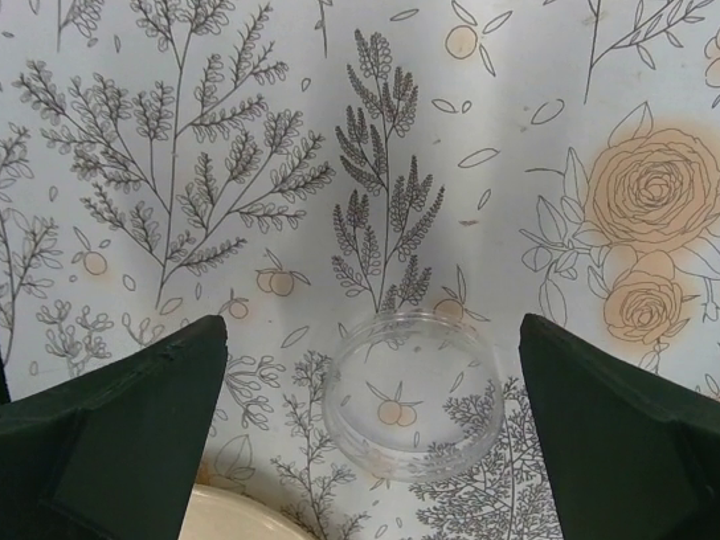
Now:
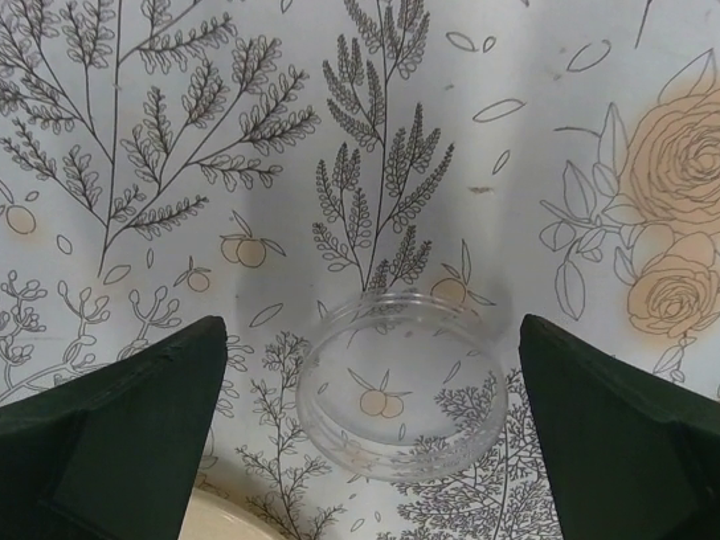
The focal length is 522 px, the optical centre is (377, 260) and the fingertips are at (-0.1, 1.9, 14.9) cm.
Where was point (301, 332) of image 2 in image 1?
[325, 351]
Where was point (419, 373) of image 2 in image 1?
[428, 383]
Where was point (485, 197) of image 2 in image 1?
[473, 229]
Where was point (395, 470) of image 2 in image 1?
[412, 473]
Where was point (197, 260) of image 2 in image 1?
[237, 291]
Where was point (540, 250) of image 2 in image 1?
[523, 271]
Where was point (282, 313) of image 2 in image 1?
[308, 334]
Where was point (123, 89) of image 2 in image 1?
[179, 155]
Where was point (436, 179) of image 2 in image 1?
[431, 215]
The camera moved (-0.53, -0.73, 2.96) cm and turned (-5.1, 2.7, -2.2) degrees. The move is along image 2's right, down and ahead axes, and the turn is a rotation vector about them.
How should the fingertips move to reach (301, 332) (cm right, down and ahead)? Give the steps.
Same point in image 1: (325, 351)
Lens distortion: small
Corrected for the turn = (325, 351) rotated by (5.1, -2.7, 2.2) degrees = (298, 302)
Disparity in y = 302 - 332 = -30 px
Pixels from centre = 302 - 260 = 42 px
Depth = (focal length · move down - pixels from centre · move ahead) / disparity = (522 · (-0.73) - 42 · 2.96) / (-30) = (-381.06 - 124.32) / (-30) = -505.38 / (-30) = 16.8 cm
Right of the camera = (x - centre x) · depth / focal length = (301 - 377) · 16.8 / 522 = -2.4 cm
Down from the camera = (y - centre y) · depth / focal length = (332 - 260) · 16.8 / 522 = 2.3 cm
From the fingertips = (right, down, depth) - fingertips = (-2.4, 2.3, 16.8) - (-0.1, 1.9, 14.9) = (-2.3, 0.4, 1.9) cm
Is that point where the fingertips would close? maybe
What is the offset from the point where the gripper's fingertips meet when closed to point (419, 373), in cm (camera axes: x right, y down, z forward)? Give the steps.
Same point in image 1: (428, 383)
Lens distortion: small
Corrected for the turn = (428, 383) rotated by (5.1, -2.7, 2.2) degrees = (399, 336)
Disparity in y = 336 - 373 = -37 px
Pixels from centre = 336 - 260 = 76 px
Depth = (focal length · move down - pixels from centre · move ahead) / disparity = (522 · (-0.73) - 76 · 2.96) / (-37) = (-381.06 - 224.96) / (-37) = -606.02 / (-37) = 16.4 cm
Right of the camera = (x - centre x) · depth / focal length = (419 - 377) · 16.4 / 522 = 1.3 cm
Down from the camera = (y - centre y) · depth / focal length = (373 - 260) · 16.4 / 522 = 3.6 cm
From the fingertips = (right, down, depth) - fingertips = (1.3, 3.6, 16.4) - (-0.1, 1.9, 14.9) = (1.4, 1.7, 1.5) cm
Is that point where the fingertips would close? no
